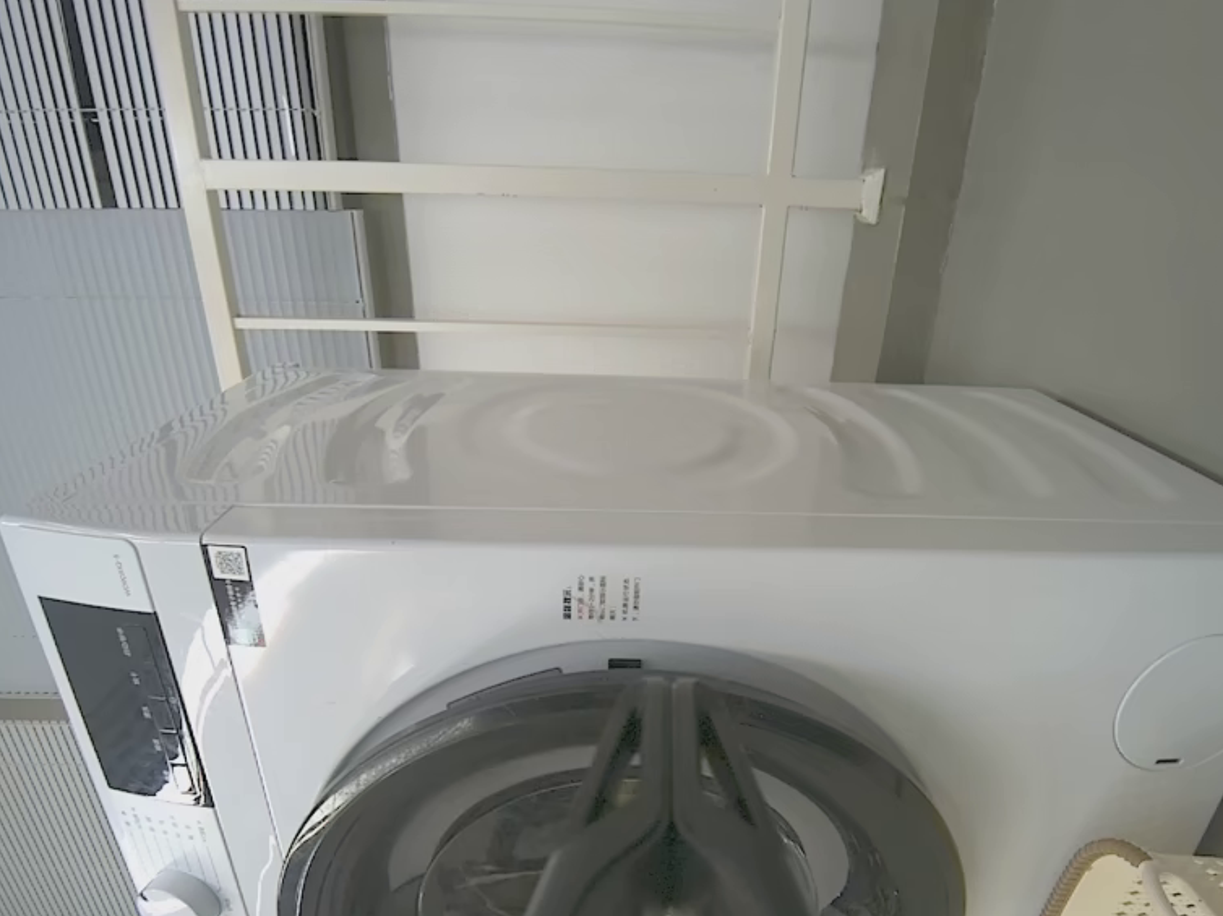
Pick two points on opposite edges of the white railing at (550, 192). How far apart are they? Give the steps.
True size ~ 88.6 cm
Edges: (180, 192), (879, 192)
Size in the image = 879 - 180 = 699 px
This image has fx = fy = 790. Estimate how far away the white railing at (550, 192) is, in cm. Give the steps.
Distance = focal length * true size / size in the image = 790 * 88.6 / 699 = 100.1 cm
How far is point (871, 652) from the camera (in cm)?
45.9
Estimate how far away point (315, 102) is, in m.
1.035
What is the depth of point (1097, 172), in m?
0.720
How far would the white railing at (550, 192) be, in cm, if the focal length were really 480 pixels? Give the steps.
Distance = focal length * true size / size in the image = 480 * 88.6 / 699 = 60.8 cm
